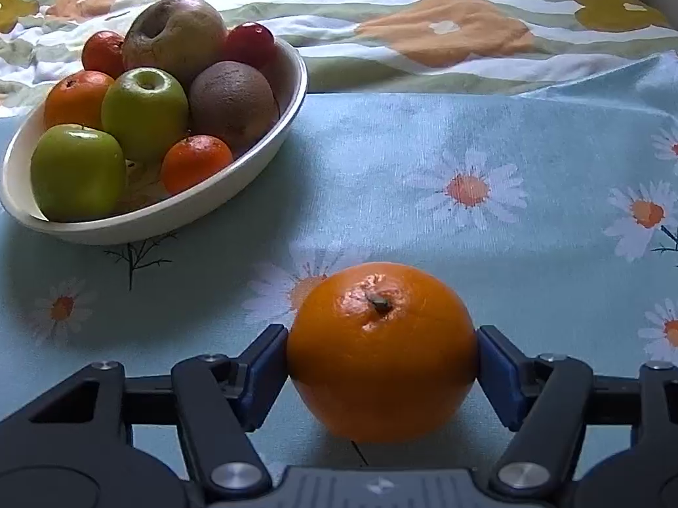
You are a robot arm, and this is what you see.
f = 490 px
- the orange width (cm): 5
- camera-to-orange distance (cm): 12
